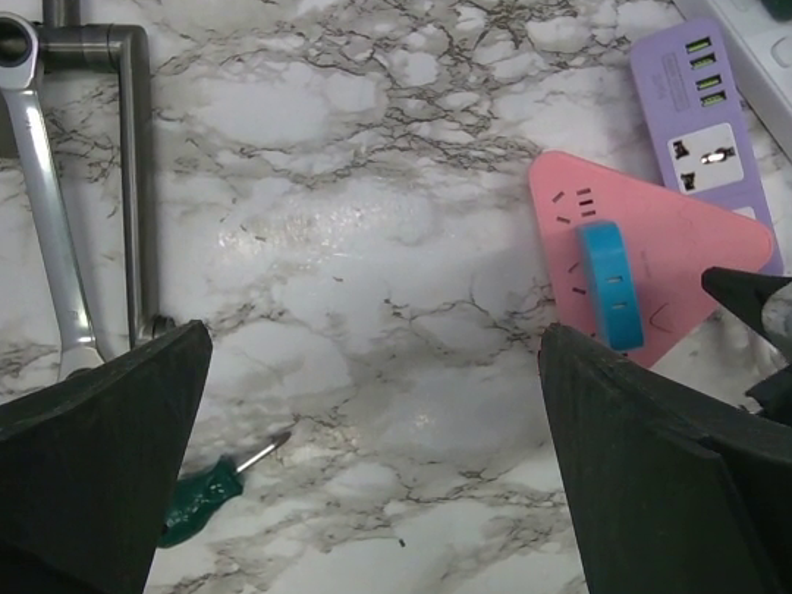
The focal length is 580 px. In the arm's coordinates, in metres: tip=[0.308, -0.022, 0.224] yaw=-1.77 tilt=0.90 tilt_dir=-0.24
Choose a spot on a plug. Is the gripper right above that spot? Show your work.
Plug: at (681, 68)
Where the gripper would land: (371, 307)
Error right in the image ≈ 0.176 m
Error up in the image ≈ 0.138 m
Image right, in the arm's axes = (cos(yaw), sin(yaw)) = (cos(-1.77), sin(-1.77)) = (-0.198, -0.980)
Image up, in the arm's axes = (-sin(yaw), cos(yaw)) = (0.980, -0.198)
Move = error right × image right + error up × image up = 0.176 × (-0.198, -0.980) + 0.138 × (0.980, -0.198) = (0.100, -0.200) m
Goal = tip + move = (0.308, -0.022) + (0.100, -0.200) = (0.408, -0.222) m
Distance to move = √(0.100² + (-0.200)²) = 0.224 m
Lined up (within 0.02 m)? 0.224 ≥ 0.02, so no
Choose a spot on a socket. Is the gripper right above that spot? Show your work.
Socket: at (772, 56)
Where the gripper would land: (371, 307)
Error right in the image ≈ 0.235 m
Error up in the image ≈ 0.148 m
Image right, in the arm's axes = (cos(yaw), sin(yaw)) = (cos(-1.77), sin(-1.77)) = (-0.198, -0.980)
Image up, in the arm's axes = (-sin(yaw), cos(yaw)) = (0.980, -0.198)
Move = error right × image right + error up × image up = 0.235 × (-0.198, -0.980) + 0.148 × (0.980, -0.198) = (0.099, -0.260) m
Goal = tip + move = (0.308, -0.022) + (0.099, -0.260) = (0.407, -0.282) m
Distance to move = √(0.099² + (-0.260)²) = 0.278 m
Lined up (within 0.02 m)? 0.278 ≥ 0.02, so no
